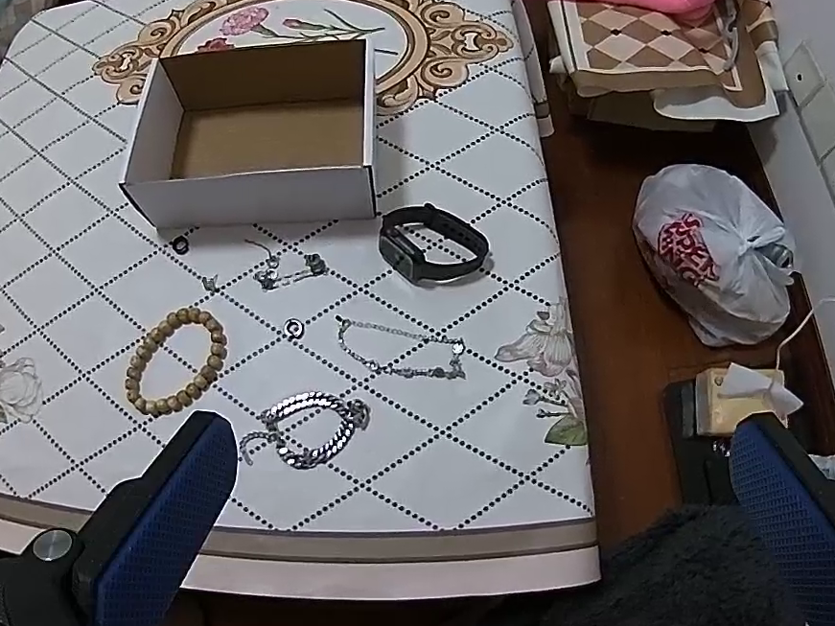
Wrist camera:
If only a small patch of counter is free, is the black watch at (399, 247) the worse one to put there rather than the plastic bag at (724, 256)?
Answer: no
Could a hand that only just wraps around the plastic bag at (724, 256) manage to wrap around the black watch at (399, 247)?
Answer: yes
